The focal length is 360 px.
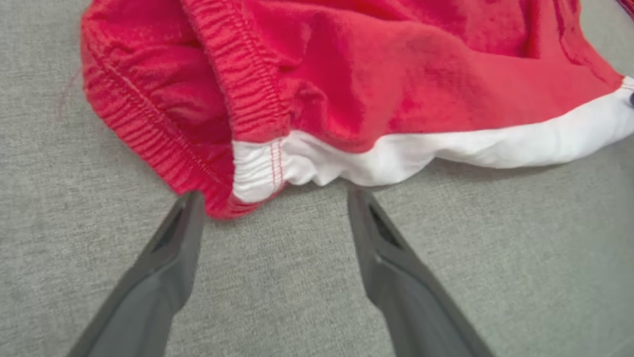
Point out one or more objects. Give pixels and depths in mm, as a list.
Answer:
- garment (344, 26): 123 mm

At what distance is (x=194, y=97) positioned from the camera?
11.7 centimetres

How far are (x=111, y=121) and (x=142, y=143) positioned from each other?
0.041 ft

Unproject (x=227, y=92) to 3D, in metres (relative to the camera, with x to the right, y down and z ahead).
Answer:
(-0.028, -0.027, 0.108)

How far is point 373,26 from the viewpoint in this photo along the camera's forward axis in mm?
129

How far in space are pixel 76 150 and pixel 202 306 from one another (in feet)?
0.251

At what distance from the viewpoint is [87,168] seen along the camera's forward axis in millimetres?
127

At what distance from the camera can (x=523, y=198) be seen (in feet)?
0.664

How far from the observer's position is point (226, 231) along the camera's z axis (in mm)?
141

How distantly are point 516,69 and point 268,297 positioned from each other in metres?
0.168

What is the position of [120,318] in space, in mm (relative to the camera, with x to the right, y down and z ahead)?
(-38, 27, 65)

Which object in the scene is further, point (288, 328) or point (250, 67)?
point (288, 328)

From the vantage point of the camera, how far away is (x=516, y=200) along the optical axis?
0.655 ft

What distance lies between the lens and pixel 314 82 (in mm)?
128

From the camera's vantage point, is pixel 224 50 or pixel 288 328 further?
pixel 288 328

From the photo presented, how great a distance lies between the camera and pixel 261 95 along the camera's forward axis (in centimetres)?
11.2

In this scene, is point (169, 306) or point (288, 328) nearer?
point (169, 306)

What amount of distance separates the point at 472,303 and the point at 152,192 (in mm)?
147
